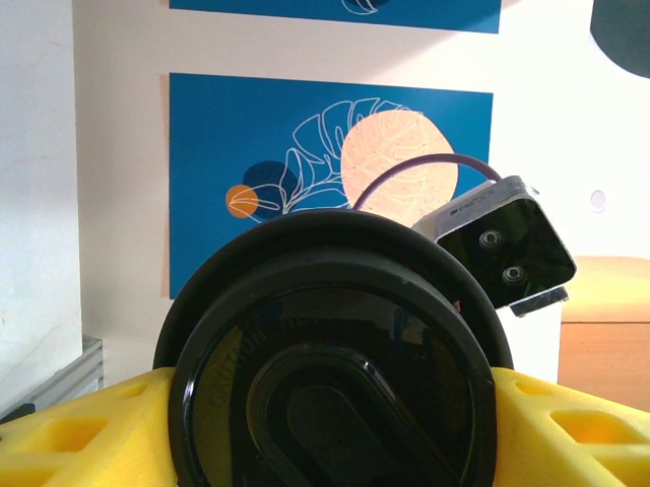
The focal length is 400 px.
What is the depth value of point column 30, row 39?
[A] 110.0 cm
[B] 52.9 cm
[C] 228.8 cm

B

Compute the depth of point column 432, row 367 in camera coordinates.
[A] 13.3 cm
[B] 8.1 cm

B

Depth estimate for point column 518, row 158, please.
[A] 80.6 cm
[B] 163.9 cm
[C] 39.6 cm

A

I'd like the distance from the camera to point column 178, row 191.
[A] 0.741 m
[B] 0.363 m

A

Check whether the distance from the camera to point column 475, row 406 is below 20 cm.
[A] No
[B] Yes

B

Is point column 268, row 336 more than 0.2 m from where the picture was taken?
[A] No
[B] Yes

A

